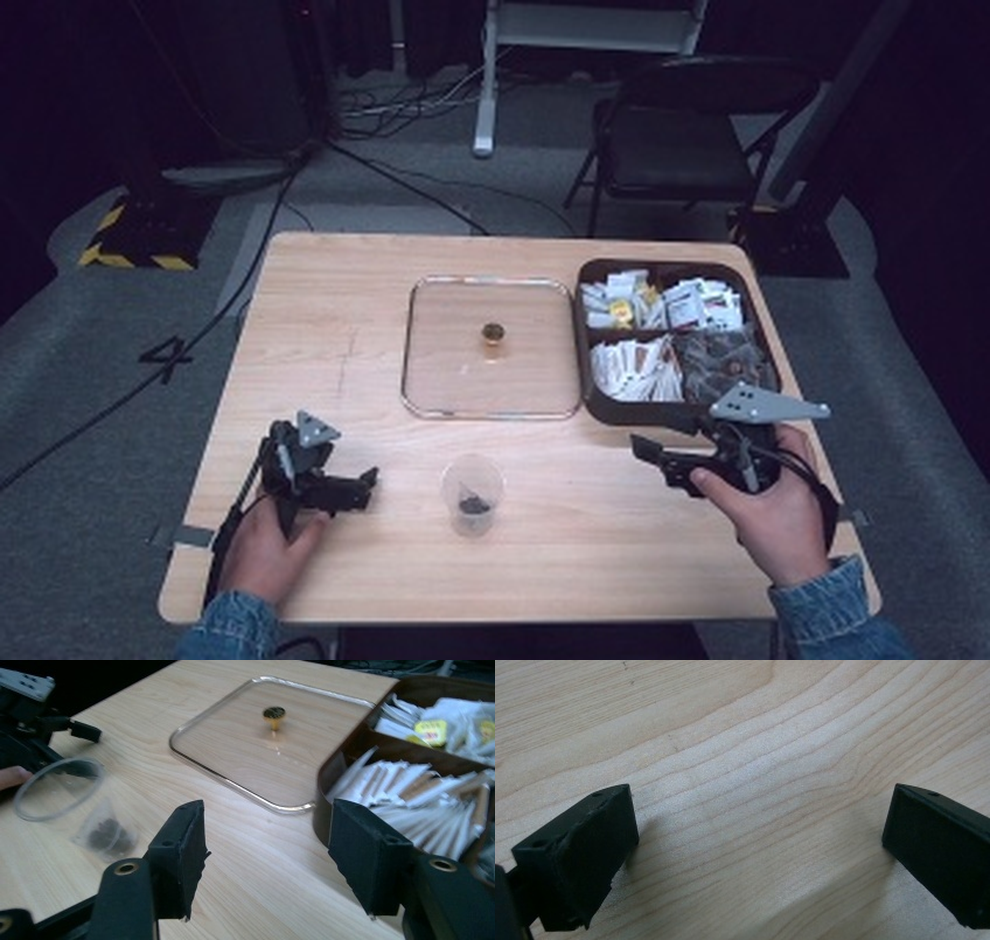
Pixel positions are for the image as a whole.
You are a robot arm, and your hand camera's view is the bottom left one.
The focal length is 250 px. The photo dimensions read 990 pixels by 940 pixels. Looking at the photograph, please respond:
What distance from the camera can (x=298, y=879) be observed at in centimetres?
23.0

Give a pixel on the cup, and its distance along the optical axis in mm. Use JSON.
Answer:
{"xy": [64, 800], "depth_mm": 333}

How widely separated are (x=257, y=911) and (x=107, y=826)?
0.168 m

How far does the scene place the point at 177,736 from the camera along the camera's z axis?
1.298 ft

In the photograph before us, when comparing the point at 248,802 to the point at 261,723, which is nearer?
the point at 248,802

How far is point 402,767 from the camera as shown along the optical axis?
256mm

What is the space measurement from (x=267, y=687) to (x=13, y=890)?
455 mm

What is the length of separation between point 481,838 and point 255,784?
0.210 m

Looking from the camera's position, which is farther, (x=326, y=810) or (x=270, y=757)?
(x=270, y=757)

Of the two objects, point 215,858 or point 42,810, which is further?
point 42,810

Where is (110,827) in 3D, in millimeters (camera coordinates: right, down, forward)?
(-136, 27, 252)

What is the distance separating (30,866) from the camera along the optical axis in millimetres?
272

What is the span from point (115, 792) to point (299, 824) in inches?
9.40

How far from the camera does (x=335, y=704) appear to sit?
0.402m

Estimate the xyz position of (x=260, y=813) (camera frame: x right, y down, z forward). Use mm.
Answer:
(16, 14, 281)

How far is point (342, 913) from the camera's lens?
0.678 ft

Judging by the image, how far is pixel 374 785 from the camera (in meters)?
0.244

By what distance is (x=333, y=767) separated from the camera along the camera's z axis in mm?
241
